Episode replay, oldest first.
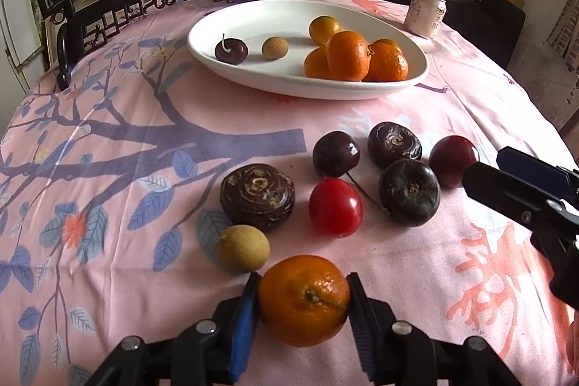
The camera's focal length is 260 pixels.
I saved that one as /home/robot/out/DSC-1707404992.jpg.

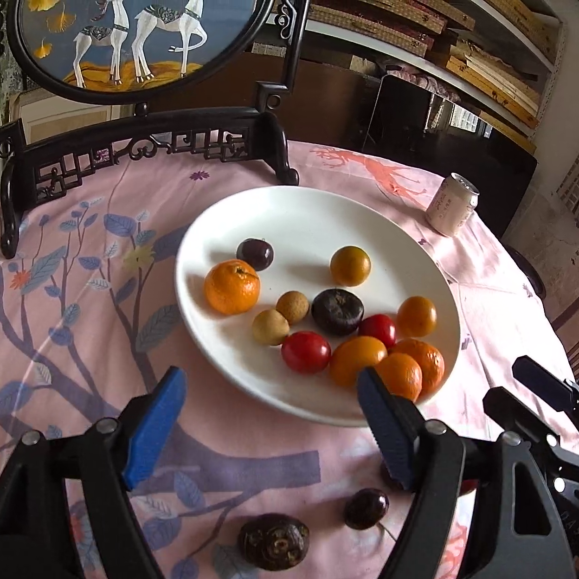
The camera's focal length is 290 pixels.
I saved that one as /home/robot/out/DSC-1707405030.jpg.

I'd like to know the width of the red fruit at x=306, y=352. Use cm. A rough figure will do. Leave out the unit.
3
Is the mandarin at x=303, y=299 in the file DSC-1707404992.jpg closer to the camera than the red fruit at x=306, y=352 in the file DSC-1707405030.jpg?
yes
